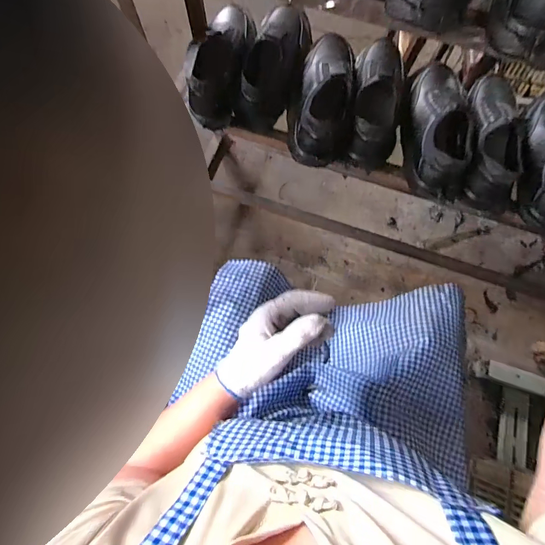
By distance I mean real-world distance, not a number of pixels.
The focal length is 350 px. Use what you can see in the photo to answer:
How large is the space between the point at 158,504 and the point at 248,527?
0.095m

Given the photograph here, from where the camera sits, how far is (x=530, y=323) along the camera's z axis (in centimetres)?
113.1

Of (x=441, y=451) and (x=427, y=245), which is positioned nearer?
(x=441, y=451)

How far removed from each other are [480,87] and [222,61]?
52.4cm

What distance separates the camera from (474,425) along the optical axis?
1101 millimetres

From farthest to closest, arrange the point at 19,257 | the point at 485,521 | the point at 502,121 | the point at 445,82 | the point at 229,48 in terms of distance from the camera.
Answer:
the point at 445,82, the point at 229,48, the point at 502,121, the point at 19,257, the point at 485,521

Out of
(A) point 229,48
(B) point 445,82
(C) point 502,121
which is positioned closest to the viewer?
(C) point 502,121

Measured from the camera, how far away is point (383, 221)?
1.251m

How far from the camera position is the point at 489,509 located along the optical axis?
26.7 centimetres

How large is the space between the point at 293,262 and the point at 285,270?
39 mm

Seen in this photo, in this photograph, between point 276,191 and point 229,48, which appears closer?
point 229,48

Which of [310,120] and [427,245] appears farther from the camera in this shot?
[427,245]

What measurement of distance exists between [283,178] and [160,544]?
1191mm

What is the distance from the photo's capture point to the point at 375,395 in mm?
544

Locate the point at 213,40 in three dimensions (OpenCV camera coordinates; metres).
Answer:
(-0.111, -0.433, 0.649)

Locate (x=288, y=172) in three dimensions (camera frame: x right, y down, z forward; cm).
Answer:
(5.8, -37.4, 129.5)

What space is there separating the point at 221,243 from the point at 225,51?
63.7 centimetres

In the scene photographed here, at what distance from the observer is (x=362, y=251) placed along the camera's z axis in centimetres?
118.9

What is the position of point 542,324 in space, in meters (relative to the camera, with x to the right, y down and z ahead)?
(0.854, 0.163, 1.100)

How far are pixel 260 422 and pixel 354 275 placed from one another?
0.841 m

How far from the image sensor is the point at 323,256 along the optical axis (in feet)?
3.917

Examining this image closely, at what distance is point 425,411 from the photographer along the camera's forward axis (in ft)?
1.808

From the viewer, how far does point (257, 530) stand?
244 millimetres
